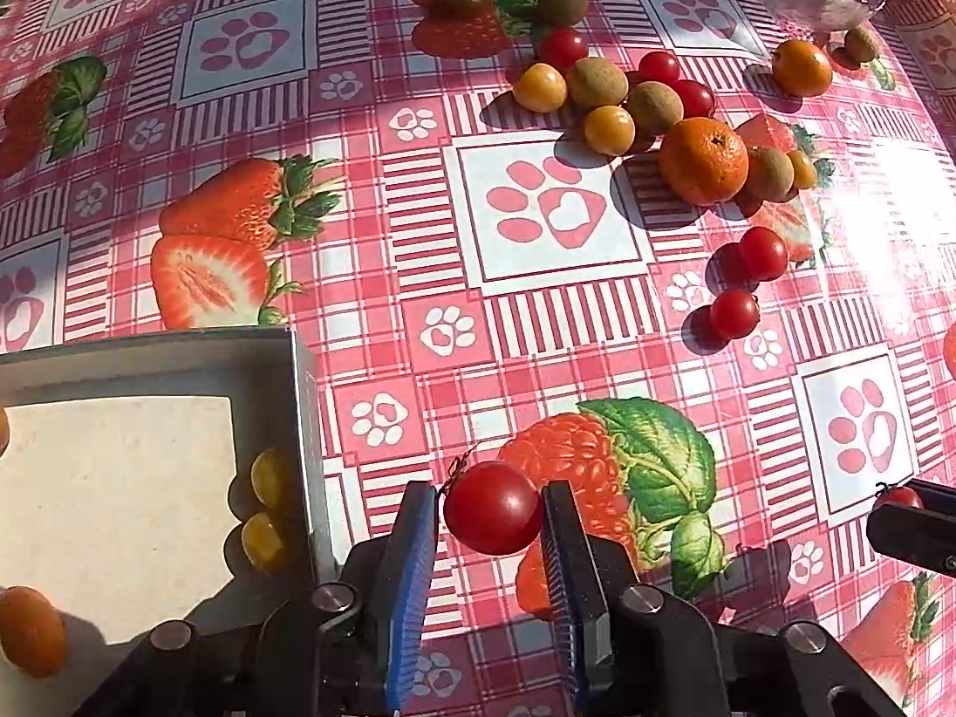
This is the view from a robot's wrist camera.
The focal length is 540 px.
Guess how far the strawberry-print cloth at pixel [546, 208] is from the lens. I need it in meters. About 0.21 m from the camera.
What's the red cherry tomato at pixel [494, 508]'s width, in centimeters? Maybe 2 cm.
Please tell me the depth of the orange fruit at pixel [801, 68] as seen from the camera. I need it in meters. It's roughly 0.22 m from the lens.
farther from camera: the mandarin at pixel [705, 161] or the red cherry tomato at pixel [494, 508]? The farther one is the mandarin.
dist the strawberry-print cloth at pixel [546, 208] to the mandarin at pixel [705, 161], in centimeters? About 7 cm.
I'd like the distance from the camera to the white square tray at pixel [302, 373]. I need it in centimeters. 16 cm, roughly.
